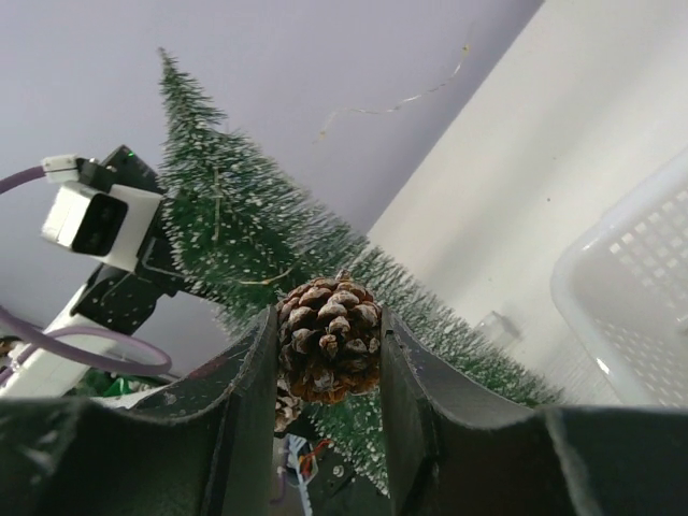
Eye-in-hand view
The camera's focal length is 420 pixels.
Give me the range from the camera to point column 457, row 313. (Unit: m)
0.505
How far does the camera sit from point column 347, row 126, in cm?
73.5
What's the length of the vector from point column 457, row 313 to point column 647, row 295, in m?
0.217
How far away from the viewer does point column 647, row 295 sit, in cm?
31.2
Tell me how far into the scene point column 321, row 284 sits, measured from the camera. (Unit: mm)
150
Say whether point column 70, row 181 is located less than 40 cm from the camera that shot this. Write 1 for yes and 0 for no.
1
